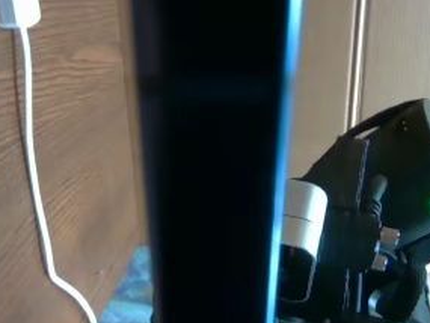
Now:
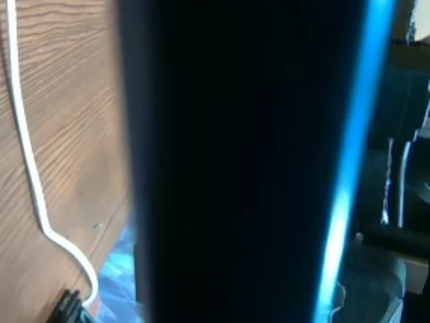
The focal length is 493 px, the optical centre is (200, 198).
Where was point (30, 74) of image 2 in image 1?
[42, 131]
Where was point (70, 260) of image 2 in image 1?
[73, 305]
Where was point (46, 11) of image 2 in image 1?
[57, 74]
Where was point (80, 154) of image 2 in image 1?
[84, 204]
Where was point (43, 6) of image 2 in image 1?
[54, 70]
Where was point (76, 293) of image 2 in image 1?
out of view
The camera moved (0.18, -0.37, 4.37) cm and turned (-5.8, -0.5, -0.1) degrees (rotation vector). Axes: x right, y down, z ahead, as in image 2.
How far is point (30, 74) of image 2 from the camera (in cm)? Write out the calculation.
In image 1: (42, 131)
Lens distortion: small
With the camera's turn undone = (42, 131) rotated by (5.8, 0.5, 0.1) degrees = (44, 79)
Parallax in x = 44 - 30 = 14 px
Pixels from centre = 44 - 200 = -156 px
Depth = (focal length * move right - pixels from centre * move ahead) / parallax = (493 * 0.18 - (-156) * 4.37) / 14 = (88.74 - (-681.72)) / 14 = 770.46 / 14 = 55.0 cm
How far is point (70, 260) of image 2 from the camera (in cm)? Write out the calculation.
In image 1: (73, 305)
Lens distortion: small
With the camera's turn undone = (73, 305) rotated by (5.8, 0.5, 0.1) degrees = (79, 253)
Parallax in x = 79 - 70 = 9 px, too small to triangulate
Estimated depth ≈ 67.0 cm
